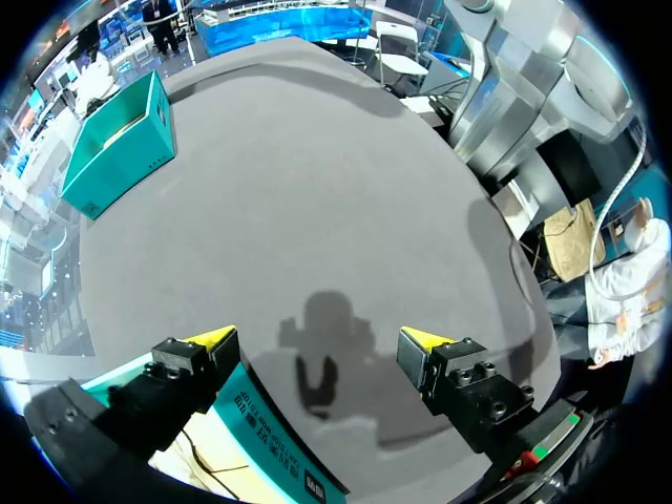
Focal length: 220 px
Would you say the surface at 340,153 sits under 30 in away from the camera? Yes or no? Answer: Yes.
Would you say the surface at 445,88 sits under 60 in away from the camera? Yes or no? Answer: Yes.
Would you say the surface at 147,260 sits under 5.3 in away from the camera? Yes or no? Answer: No.
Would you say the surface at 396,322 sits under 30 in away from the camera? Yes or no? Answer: Yes.
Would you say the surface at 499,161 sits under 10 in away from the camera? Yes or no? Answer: No.
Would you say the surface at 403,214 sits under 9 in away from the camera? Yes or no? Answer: No.
